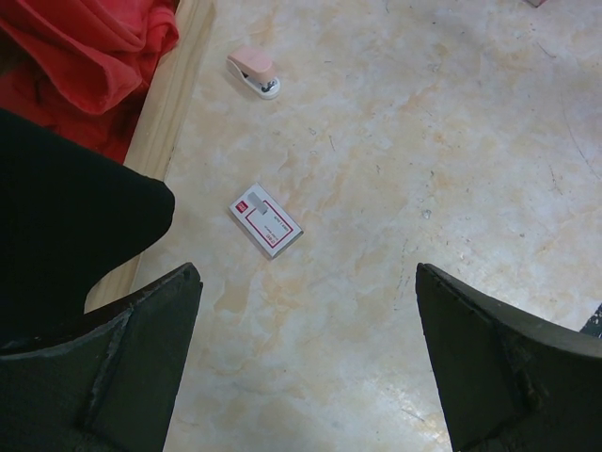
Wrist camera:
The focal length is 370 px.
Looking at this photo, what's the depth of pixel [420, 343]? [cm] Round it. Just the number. 32
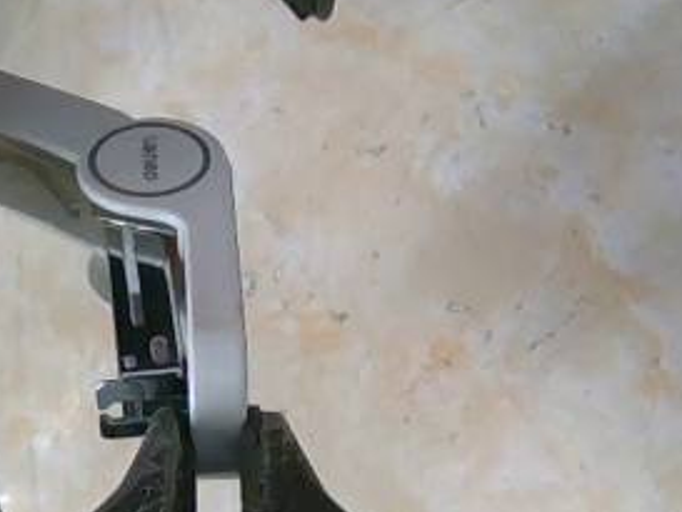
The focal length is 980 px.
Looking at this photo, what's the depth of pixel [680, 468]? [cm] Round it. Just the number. 24
